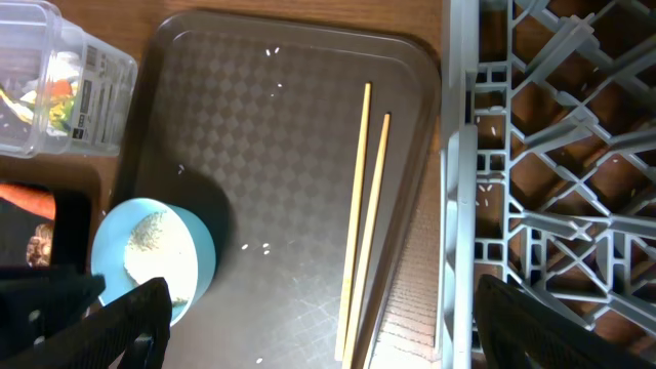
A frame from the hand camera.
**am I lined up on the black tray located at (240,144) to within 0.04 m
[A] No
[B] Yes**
[A] No

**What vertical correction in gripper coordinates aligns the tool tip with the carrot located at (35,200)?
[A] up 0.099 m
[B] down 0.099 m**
[B] down 0.099 m

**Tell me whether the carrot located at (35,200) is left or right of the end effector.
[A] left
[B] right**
[A] left

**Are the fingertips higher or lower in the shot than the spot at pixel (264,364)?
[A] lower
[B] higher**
[B] higher

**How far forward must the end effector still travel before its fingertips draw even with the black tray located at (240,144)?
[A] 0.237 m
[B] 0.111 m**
[A] 0.237 m

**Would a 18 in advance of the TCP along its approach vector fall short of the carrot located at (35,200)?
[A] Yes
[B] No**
[B] No

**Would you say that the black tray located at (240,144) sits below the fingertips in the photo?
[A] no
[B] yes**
[A] no

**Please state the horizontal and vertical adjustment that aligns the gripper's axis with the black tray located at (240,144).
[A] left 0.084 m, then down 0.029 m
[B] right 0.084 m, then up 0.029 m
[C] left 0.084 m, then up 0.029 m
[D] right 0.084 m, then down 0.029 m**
[A] left 0.084 m, then down 0.029 m

